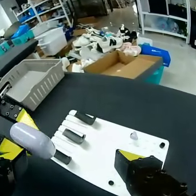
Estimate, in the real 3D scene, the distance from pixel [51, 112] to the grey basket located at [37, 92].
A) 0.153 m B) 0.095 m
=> B) 0.095 m
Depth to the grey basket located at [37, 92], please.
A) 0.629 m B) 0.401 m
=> B) 0.401 m
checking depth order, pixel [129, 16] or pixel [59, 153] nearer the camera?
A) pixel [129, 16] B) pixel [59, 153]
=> B) pixel [59, 153]
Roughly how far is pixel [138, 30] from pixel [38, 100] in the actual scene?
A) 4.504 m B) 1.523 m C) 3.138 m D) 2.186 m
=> C) 3.138 m
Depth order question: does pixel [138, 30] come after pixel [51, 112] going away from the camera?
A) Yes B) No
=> A) Yes
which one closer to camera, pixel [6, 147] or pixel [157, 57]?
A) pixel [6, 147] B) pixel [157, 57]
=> A) pixel [6, 147]
